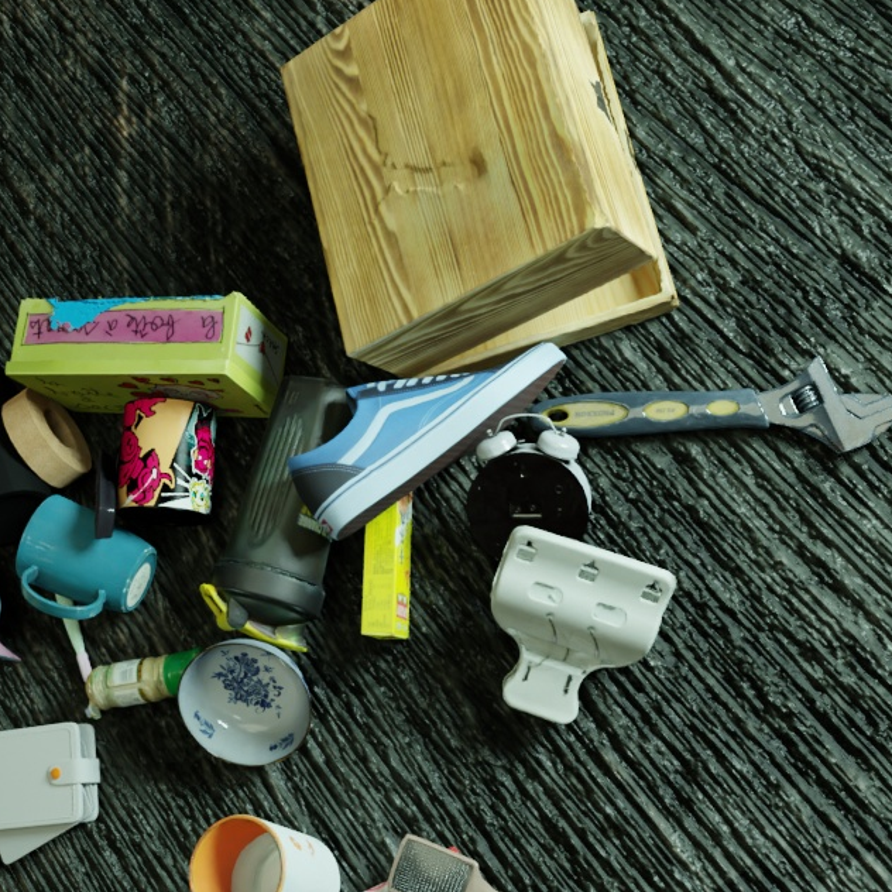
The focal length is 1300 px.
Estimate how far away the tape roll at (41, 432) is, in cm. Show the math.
Edge pixels: (17, 393), (76, 479)
True size ≈ 9.5 cm
Size in the image = sqrt((76 - 17)^2 + (479 - 393)^2) = 104 px
Depth = focal length * true size / size in the image = 1300 * 9.5 / 104 = 118.8 cm
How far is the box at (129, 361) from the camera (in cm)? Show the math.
Edge pixels: (11, 349), (286, 356)
True size ≈ 24.3 cm
Size in the image = sqrt((286 - 11)^2 + (356 - 349)^2) = 275 px
Depth = focal length * true size / size in the image = 1300 * 24.3 / 275 = 114.9 cm
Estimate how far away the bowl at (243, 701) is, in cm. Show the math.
Edge pixels: (177, 701), (311, 702)
True size ≈ 11.0 cm
Size in the image = sqrt((311 - 177)^2 + (702 - 701)^2) = 134 px
Depth = focal length * true size / size in the image = 1300 * 11.0 / 134 = 106.7 cm
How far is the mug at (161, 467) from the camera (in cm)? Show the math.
Edge pixels: (166, 398), (166, 523)
True size ≈ 11.1 cm
Size in the image = 523 - 398 = 125 px
Depth = focal length * true size / size in the image = 1300 * 11.1 / 125 = 115.4 cm
